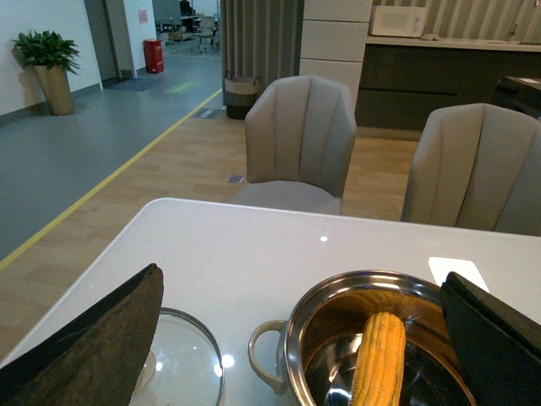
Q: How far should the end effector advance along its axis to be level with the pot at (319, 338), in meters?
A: 0.195 m
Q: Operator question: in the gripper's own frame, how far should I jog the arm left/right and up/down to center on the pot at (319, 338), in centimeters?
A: 5.2 cm right and 27.0 cm down
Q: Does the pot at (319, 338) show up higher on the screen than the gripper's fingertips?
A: no
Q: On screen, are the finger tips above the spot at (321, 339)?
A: yes
